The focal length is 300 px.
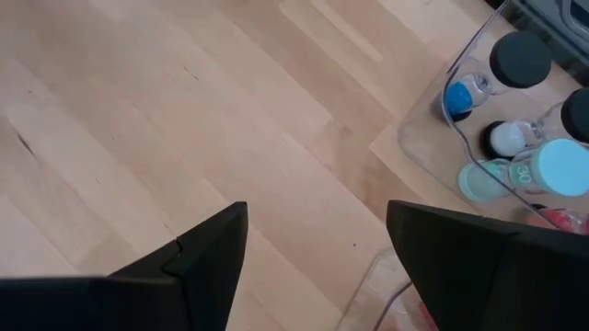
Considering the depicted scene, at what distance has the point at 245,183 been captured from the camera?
0.303m

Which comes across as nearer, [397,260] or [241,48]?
[397,260]

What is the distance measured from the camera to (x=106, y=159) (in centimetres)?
29.5

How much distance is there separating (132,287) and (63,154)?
1.056ft

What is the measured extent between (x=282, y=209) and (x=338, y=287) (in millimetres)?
94

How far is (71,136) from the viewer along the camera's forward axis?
0.296 m

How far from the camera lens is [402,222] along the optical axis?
96mm

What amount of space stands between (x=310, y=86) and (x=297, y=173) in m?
0.096

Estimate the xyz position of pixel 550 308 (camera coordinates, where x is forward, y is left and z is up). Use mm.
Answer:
(47, -41, -23)

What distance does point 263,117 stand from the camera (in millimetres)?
316

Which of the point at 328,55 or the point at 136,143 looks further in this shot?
the point at 328,55

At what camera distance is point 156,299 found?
0.164ft

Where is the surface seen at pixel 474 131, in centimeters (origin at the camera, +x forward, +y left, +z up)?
(33.3, -20.3, 3.7)

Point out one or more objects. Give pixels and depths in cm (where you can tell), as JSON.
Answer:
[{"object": "clear trays", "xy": [433, 138]}, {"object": "black caps", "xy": [521, 58], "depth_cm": 23.4}]

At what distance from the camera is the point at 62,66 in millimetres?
307

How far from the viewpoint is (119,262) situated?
281mm

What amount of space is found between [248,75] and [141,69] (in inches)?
4.39

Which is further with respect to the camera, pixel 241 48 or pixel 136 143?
pixel 241 48
